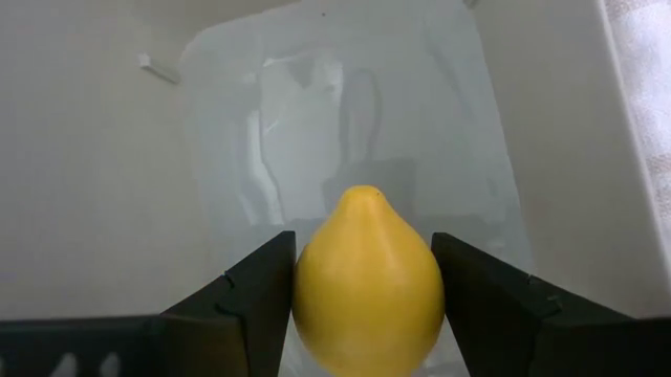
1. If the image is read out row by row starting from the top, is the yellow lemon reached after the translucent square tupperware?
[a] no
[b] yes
[b]
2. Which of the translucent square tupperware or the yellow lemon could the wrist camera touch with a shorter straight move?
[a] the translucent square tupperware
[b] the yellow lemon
[b]
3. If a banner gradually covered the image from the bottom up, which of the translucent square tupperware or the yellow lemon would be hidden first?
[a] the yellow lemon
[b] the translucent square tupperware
[a]
